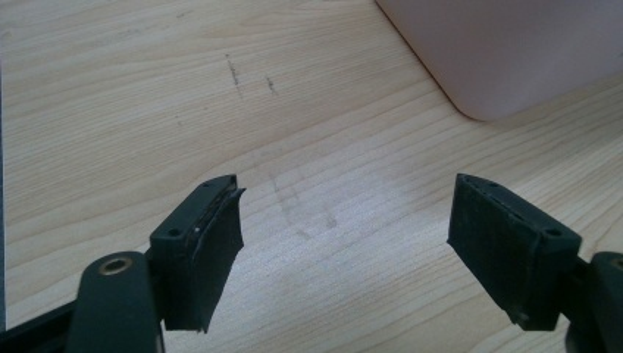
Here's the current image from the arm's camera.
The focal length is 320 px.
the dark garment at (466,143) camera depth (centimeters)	Not in view.
distance between the spot at (492,59) and the spot at (531,15) (centimeters)	3
measured depth of the box at (513,50) (centimeters)	16
